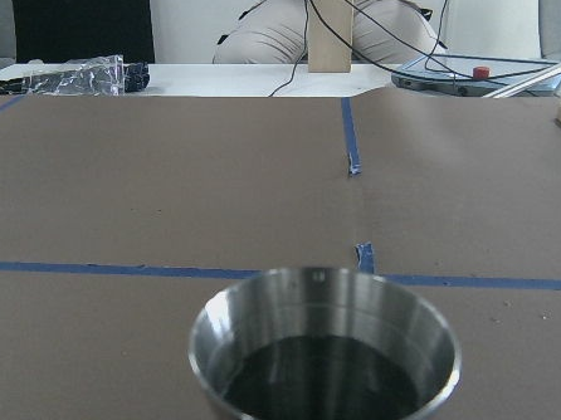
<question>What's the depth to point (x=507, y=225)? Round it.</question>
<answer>Looks like 0.40 m.</answer>
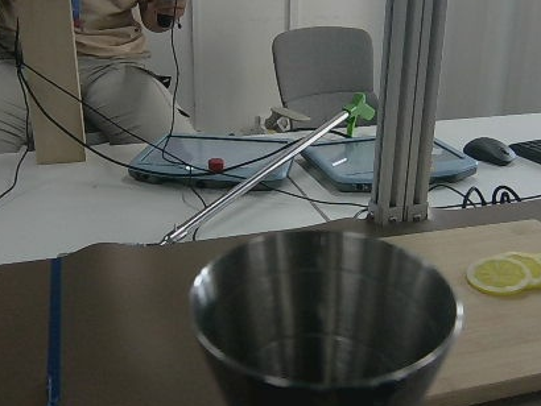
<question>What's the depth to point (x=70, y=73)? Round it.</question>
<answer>Looks like 1.17 m.</answer>
